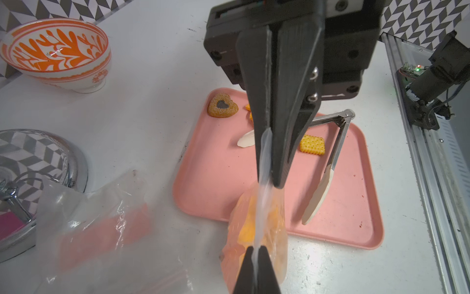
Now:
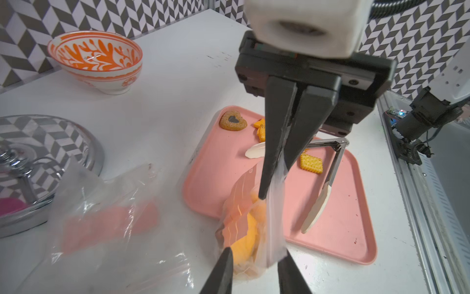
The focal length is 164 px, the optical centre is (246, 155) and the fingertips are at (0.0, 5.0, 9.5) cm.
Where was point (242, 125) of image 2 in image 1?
[232, 110]
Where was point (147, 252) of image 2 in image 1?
[144, 261]
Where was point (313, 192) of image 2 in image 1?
[314, 177]
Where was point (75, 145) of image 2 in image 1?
[54, 156]
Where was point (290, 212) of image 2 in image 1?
[290, 202]
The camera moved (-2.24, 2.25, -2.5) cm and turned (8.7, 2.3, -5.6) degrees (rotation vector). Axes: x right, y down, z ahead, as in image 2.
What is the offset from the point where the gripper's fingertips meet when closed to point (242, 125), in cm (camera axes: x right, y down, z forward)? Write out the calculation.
In image 1: (232, 110)
Lens distortion: small
Without the rotation = (232, 110) rotated by (-8.7, -2.3, 5.6) degrees = (229, 134)
Disparity in x = 229 − 242 = -13 px
Pixels from centre = 229 − 246 = -17 px
Depth = (focal length × move right − pixels from centre × move ahead) / disparity = (164 × (-2.24) − (-17) × (-2.5)) / (-13) = (-367.36 − 42.5) / (-13) = -409.86 / (-13) = 31.5 cm
Right of the camera ≈ -0.8 cm
Down from the camera ≈ -5.4 cm
From the fingertips = (right, down, depth) − fingertips = (-0.8, -5.4, 31.5) − (0.0, 5.0, 9.5) = (-0.8, -10.4, 22.0) cm
Between the fingers? no
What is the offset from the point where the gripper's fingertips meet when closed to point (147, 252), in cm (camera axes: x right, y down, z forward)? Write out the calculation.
In image 1: (144, 261)
Lens distortion: small
Without the rotation = (144, 261) rotated by (-8.7, -2.3, 5.6) degrees = (109, 291)
Disparity in y = 291 − 252 = 39 px
Pixels from centre = 291 − 155 = 136 px
Depth = (focal length × move down − pixels from centre × move ahead) / disparity = (164 × 2.25 − 136 × (-2.5)) / 39 = (369 − (-340)) / 39 = 709 / 39 = 18.2 cm
Right of the camera ≈ -11.0 cm
Down from the camera ≈ 10.1 cm
From the fingertips = (right, down, depth) − fingertips = (-11.0, 10.1, 18.2) − (0.0, 5.0, 9.5) = (-11.0, 5.1, 8.7) cm
Between the fingers? no
